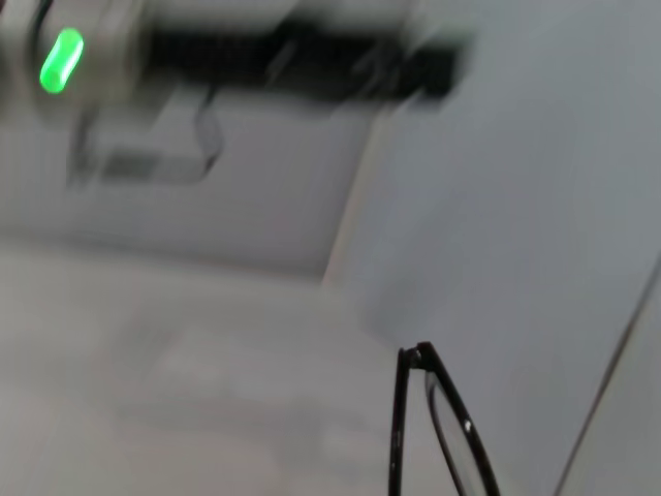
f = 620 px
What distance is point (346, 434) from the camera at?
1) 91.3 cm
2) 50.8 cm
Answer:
2) 50.8 cm
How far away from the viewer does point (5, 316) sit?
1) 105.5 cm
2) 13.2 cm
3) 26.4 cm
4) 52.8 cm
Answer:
4) 52.8 cm
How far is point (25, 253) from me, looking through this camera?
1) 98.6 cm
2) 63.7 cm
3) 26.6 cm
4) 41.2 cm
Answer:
2) 63.7 cm
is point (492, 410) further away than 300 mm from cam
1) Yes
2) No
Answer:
1) Yes
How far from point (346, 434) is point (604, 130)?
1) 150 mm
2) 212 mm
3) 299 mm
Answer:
3) 299 mm
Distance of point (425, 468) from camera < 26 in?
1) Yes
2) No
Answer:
1) Yes
